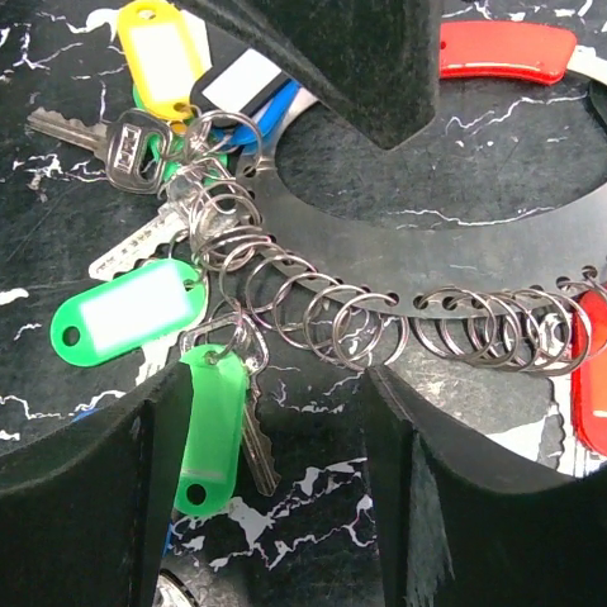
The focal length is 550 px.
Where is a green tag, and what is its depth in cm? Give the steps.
Position in the image: (142, 304)
Endpoints: (54, 345), (199, 280)
Apparent size = sqrt((199 - 54)^2 + (345 - 280)^2) = 159 px
Physical size: about 4.6 cm
Depth = focal length * physical size / apparent size = 550 * 4.6 / 159 = 15.9 cm
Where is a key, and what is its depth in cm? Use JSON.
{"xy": [121, 140], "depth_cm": 17.3}
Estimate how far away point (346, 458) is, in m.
0.157
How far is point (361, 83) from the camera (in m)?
0.088
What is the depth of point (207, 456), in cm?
15.3
